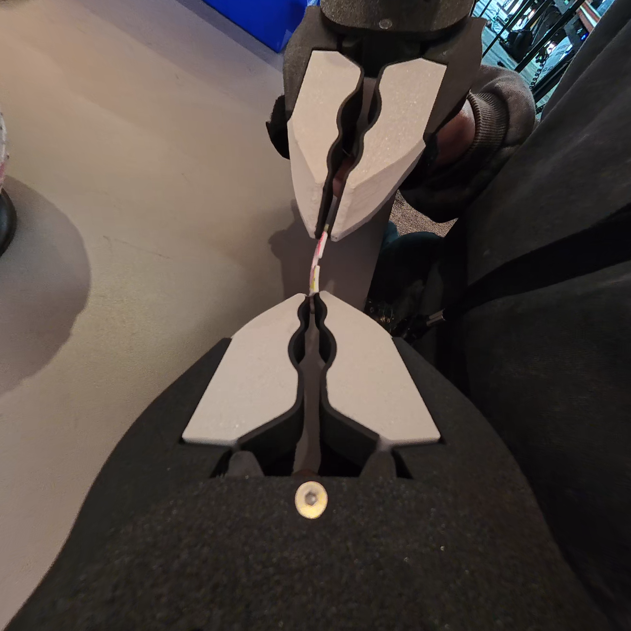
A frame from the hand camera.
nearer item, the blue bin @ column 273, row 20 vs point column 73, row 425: point column 73, row 425
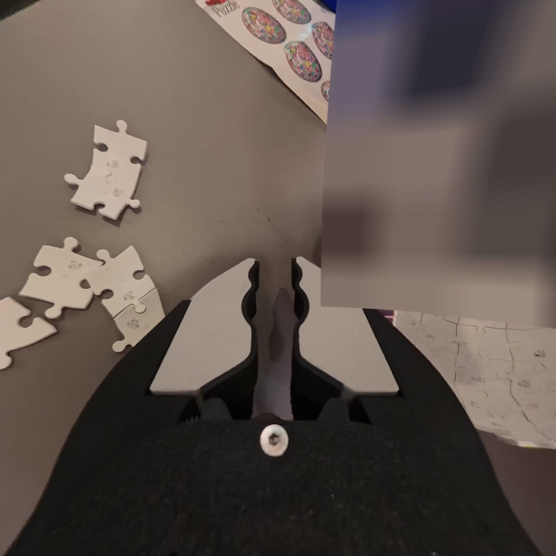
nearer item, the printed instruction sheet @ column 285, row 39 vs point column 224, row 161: point column 224, row 161
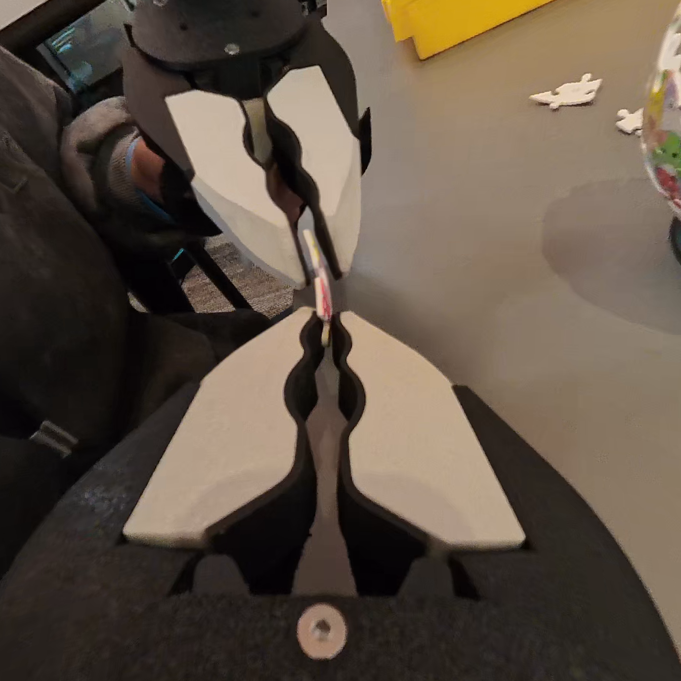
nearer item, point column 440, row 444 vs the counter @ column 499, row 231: point column 440, row 444
